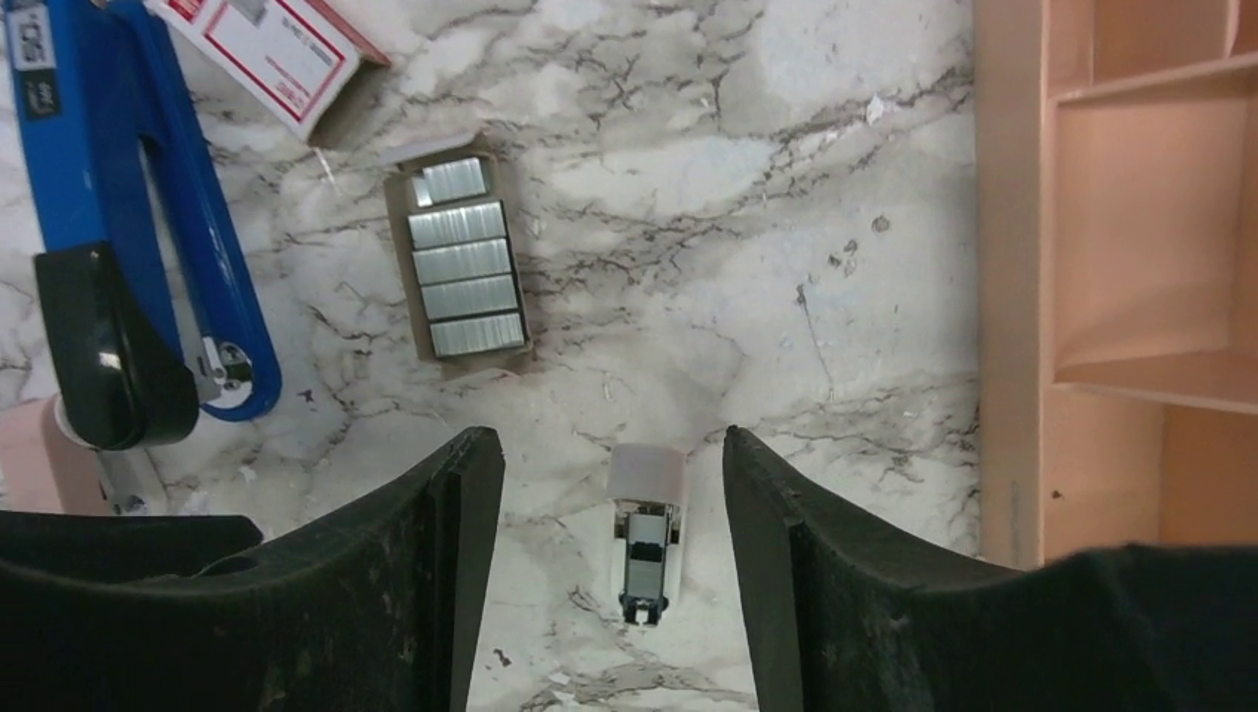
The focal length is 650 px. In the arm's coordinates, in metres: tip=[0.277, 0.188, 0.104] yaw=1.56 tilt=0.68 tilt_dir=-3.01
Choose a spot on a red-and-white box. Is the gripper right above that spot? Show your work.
Red-and-white box: at (273, 51)
Where the gripper would land: (647, 361)
Error right in the picture ≈ -0.119 m
Error up in the picture ≈ 0.106 m
Picture right, in the arm's axes = (cos(yaw), sin(yaw)) = (cos(1.56), sin(1.56)) = (0.011, 1.000)
Picture up, in the arm's axes = (-sin(yaw), cos(yaw)) = (-1.000, 0.011)
Move = error right · picture right + error up · picture up = -0.119 · (0.011, 1.000) + 0.106 · (-1.000, 0.011) = (-0.107, -0.118) m
New position = tip + move = (0.277, 0.188) + (-0.107, -0.118) = (0.170, 0.070) m
Length of the move = √((-0.107)² + (-0.118)²) = 0.159 m
Lined up (within 0.02 m)? 0.159 ≥ 0.02, so no
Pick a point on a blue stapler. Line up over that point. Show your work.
Blue stapler: at (76, 165)
Where the gripper would land: (647, 361)
Error right in the picture ≈ -0.169 m
Error up in the picture ≈ 0.069 m
Picture right, in the arm's axes = (cos(yaw), sin(yaw)) = (cos(1.56), sin(1.56)) = (0.011, 1.000)
Picture up, in the arm's axes = (-sin(yaw), cos(yaw)) = (-1.000, 0.011)
Move = error right · picture right + error up · picture up = -0.169 · (0.011, 1.000) + 0.069 · (-1.000, 0.011) = (-0.071, -0.168) m
New position = tip + move = (0.277, 0.188) + (-0.071, -0.168) = (0.206, 0.020) m
Length of the move = √((-0.071)² + (-0.168)²) = 0.182 m
Lined up before the move (within 0.02 m)? 0.182 ≥ 0.02, so no
